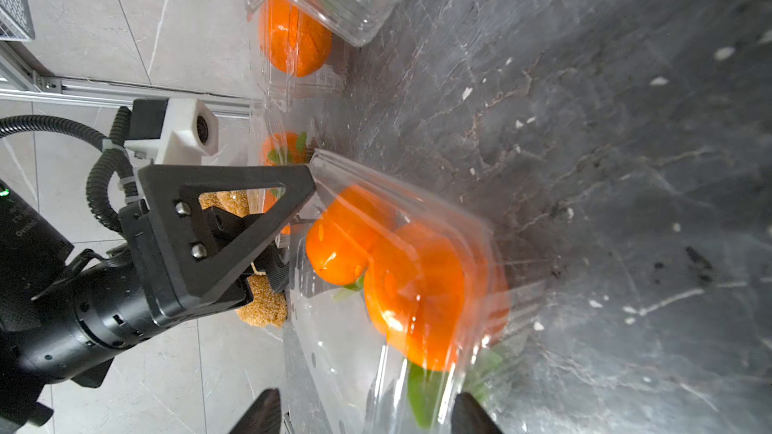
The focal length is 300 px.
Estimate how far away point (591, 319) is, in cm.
11.5
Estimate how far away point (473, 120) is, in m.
0.159
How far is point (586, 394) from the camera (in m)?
0.119
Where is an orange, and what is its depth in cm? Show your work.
Pixel: (292, 36)
Opposite edges: (272, 64), (307, 15)
Span in pixels = sqrt((307 - 272)^2 + (64 - 15)^2) = 60 px
True span ≈ 4.8 cm
Depth = focal length * true span / span in pixels = 300 * 4.8 / 60 = 24.0 cm
